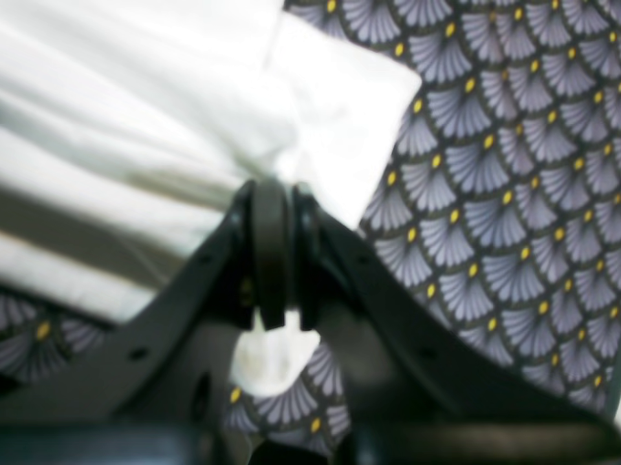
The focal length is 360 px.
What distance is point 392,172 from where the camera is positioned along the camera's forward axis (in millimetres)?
173

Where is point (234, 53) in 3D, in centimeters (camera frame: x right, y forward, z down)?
(-2.9, 13.4, -6.8)

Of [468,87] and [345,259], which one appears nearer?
[345,259]

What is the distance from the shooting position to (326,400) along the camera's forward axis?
160 mm

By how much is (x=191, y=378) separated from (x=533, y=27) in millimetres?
236

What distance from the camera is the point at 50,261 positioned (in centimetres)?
11.7

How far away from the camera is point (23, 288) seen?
120 mm

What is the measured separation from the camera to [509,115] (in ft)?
0.623

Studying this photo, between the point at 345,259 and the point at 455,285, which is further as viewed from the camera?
the point at 455,285

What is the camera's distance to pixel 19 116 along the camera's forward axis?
11.1cm

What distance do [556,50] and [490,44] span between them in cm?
4.4

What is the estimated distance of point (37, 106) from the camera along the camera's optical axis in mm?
112

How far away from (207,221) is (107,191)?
36mm

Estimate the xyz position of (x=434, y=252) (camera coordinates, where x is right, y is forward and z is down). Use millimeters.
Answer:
(60, 178, 10)

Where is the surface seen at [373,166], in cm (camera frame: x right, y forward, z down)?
(2.7, 15.8, -2.9)

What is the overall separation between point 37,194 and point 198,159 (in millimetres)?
55

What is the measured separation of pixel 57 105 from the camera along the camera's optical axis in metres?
0.113

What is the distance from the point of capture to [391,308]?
0.226ft

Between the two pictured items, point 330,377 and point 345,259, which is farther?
point 330,377

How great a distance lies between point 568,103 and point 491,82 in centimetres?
5.0

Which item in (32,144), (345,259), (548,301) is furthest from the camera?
(548,301)

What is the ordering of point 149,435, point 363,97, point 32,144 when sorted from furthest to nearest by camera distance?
point 363,97 → point 32,144 → point 149,435

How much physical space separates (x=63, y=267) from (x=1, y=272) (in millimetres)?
22
